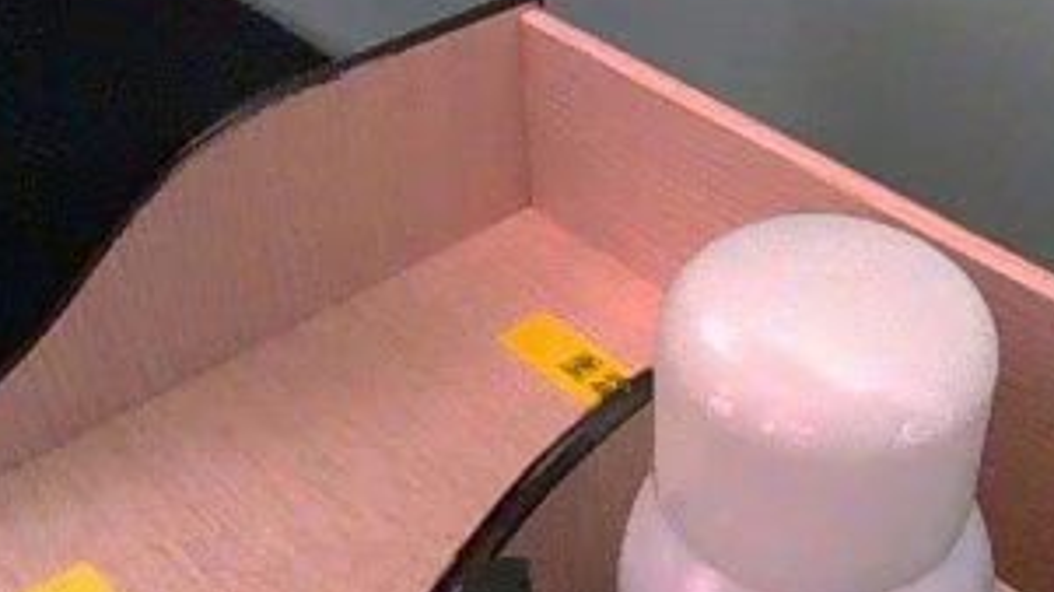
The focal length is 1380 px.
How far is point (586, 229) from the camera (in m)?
0.328
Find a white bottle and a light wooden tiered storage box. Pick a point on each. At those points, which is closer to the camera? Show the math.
White bottle: pixel (807, 551), depth ≈ 13.9 cm
Light wooden tiered storage box: pixel (271, 411), depth ≈ 27.9 cm
Comparison: 13.9 < 27.9
Answer: white bottle
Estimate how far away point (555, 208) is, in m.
0.333
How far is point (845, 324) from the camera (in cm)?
13.6
